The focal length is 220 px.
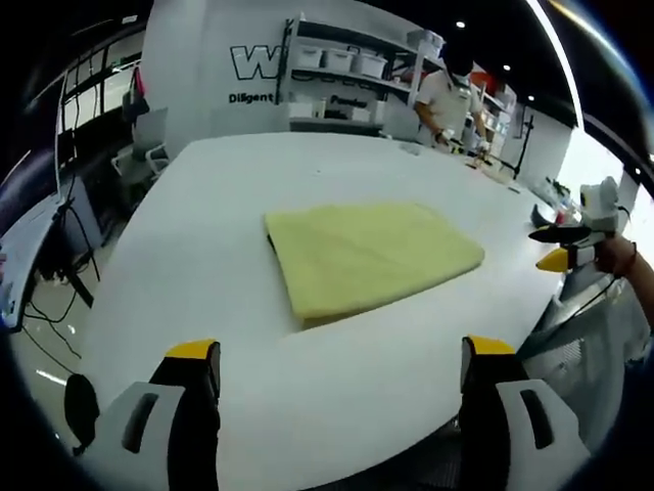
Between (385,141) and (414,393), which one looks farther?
(385,141)

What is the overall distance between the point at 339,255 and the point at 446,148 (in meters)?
1.468

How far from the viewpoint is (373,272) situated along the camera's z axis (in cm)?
29.9

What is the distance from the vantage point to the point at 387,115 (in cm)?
196.5

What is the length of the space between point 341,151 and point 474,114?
4.307 ft

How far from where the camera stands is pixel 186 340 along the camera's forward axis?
0.597 feet

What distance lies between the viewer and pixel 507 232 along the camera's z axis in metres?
0.479

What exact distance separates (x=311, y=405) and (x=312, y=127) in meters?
2.578

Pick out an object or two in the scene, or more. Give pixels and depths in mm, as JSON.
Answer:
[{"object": "pale yellow garment", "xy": [368, 256], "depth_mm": 326}, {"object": "white table", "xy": [204, 246], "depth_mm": 299}, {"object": "person", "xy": [445, 97], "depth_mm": 1117}]

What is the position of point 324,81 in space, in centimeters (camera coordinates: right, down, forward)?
(-9.7, -205.5, 215.2)

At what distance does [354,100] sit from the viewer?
8.055 feet

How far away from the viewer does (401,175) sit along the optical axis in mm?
660

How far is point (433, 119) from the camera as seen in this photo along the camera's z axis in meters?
1.229

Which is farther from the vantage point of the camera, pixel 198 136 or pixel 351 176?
pixel 198 136

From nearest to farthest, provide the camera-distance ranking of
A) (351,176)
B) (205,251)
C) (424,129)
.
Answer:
(205,251)
(351,176)
(424,129)

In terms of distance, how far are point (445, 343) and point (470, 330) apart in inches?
2.03

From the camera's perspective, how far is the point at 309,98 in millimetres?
1873

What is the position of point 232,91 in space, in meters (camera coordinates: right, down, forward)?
(-1.142, -1.758, 1.824)
